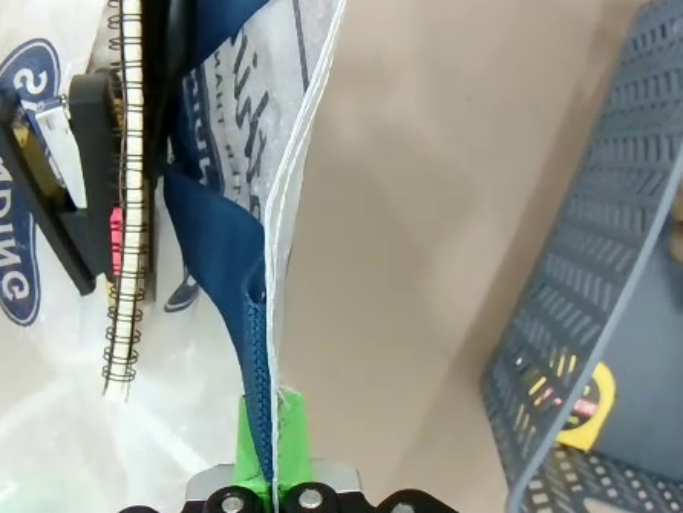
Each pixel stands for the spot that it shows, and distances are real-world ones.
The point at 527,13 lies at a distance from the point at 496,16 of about 1.9 centimetres.
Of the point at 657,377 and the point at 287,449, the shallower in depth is the point at 287,449.
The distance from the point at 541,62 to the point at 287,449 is 26.1 centimetres.
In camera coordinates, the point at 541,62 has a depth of 28.7 centimetres.
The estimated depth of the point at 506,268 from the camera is 30.3 centimetres.
